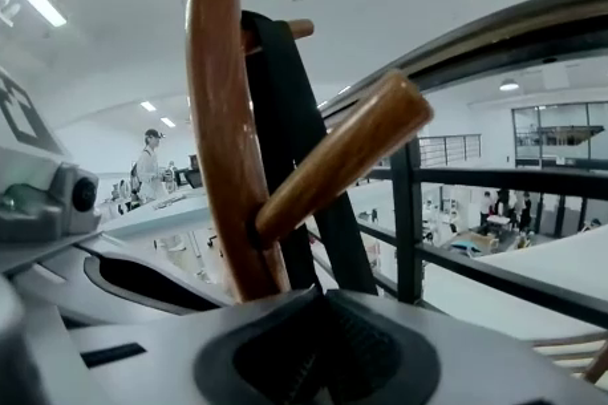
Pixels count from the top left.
Q: how wide would u say the peg at pixel x=336, y=156 is
A: 1.6 cm
Q: For this image, determine the depth of the peg at pixel x=336, y=156.
(1) 5.8 cm
(2) 11.1 cm
(3) 21.4 cm
A: (1)
